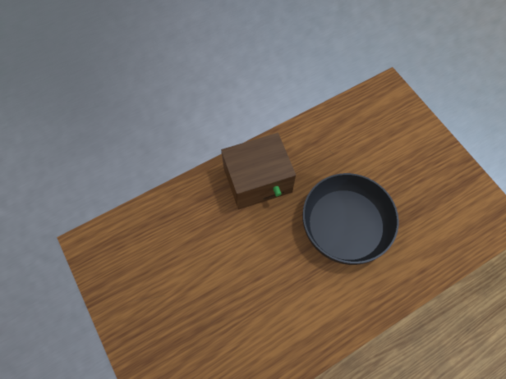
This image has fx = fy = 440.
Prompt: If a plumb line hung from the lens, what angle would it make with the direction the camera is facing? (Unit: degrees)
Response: 24

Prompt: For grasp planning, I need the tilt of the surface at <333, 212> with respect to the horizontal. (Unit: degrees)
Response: 0

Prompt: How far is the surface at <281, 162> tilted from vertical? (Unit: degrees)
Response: 90

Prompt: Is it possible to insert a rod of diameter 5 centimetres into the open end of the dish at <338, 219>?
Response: Yes

